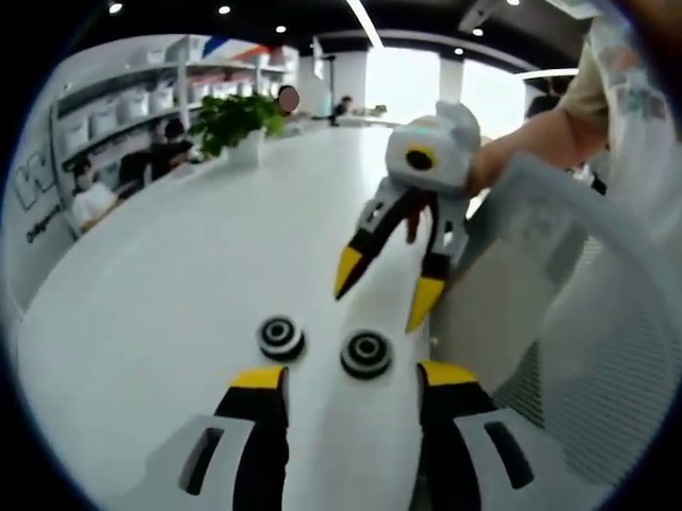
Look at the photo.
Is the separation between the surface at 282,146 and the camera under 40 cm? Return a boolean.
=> false
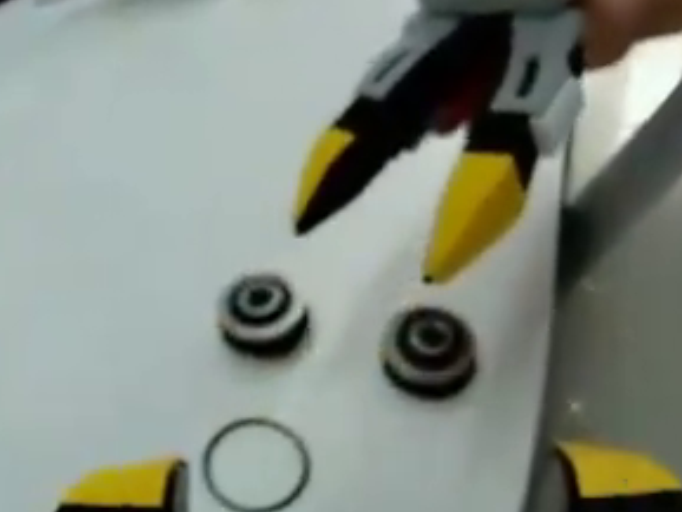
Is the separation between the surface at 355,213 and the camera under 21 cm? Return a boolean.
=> false
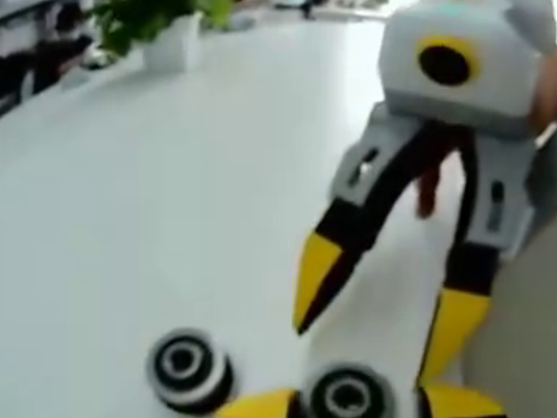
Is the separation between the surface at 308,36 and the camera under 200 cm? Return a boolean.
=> true
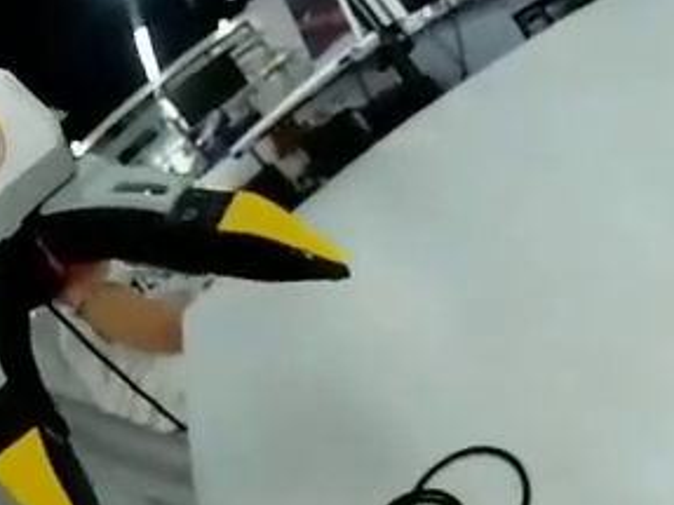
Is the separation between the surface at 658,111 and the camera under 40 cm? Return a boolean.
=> true
